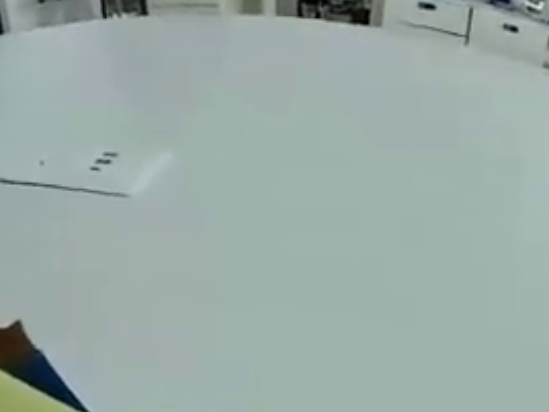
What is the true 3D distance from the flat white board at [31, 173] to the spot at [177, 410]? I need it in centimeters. Approximately 22 centimeters.
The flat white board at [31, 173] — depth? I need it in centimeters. Approximately 27 centimeters.
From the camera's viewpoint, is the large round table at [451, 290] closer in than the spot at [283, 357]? No.
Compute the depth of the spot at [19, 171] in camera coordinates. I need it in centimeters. Approximately 27 centimeters.
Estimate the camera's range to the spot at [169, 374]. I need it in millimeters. Approximately 147 millimeters.
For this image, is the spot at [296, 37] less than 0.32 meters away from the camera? No.
